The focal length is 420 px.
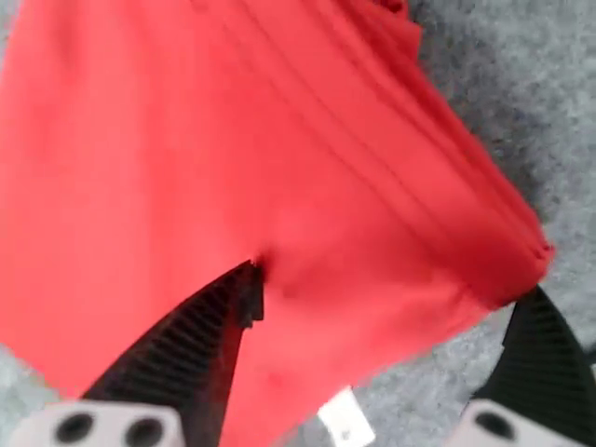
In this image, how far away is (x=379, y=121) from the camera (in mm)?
117

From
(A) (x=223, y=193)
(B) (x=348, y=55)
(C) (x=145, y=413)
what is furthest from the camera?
(A) (x=223, y=193)

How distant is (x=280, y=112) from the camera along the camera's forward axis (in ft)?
0.407

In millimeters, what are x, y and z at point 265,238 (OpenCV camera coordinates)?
(-9, 7, 141)

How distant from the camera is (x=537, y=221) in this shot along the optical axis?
0.425 ft

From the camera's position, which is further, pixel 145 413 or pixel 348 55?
pixel 348 55

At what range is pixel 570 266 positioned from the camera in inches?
5.22

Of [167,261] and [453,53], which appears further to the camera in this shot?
[167,261]

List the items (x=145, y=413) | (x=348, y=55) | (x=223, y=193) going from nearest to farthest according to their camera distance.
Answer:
(x=145, y=413)
(x=348, y=55)
(x=223, y=193)

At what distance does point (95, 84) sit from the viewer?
132 mm

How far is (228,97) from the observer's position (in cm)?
12.6

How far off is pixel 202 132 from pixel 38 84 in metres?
0.053

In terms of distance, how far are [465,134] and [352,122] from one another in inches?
1.23

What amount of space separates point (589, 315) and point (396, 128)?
9.1cm

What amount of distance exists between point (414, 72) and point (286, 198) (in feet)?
0.170

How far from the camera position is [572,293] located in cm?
13.6

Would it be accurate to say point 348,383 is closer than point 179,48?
No

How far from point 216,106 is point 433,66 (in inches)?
2.51

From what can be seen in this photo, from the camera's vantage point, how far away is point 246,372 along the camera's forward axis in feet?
0.567

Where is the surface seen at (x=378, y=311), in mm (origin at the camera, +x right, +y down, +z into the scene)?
(28, 30, 137)

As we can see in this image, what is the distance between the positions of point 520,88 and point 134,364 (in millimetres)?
120

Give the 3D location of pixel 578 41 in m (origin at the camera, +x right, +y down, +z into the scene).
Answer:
(0.075, -0.046, 0.110)

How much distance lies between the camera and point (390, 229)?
12.6cm
